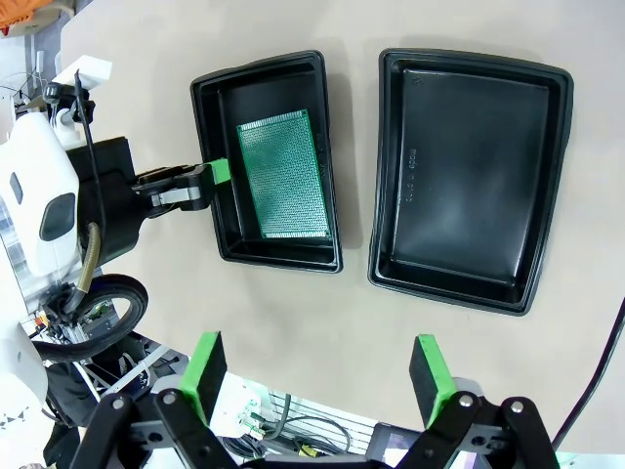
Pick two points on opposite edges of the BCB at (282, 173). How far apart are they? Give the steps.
Physical span ≈ 12.0 cm
Edge pixels: (271, 117), (295, 237)
Span in pixels = √((295 - 271)² + (237 - 117)²) = 122 px
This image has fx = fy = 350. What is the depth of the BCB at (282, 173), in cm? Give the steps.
Distance = focal length · physical span / span in pixels = 350 · 12.0 / 122 = 34.4 cm
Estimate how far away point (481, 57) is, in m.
0.192
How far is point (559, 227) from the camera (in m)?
0.233
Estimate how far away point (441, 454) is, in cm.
6.7
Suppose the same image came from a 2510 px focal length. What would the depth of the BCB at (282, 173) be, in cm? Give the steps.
Distance = focal length · physical span / span in pixels = 2510 · 12.0 / 122 = 246.9 cm
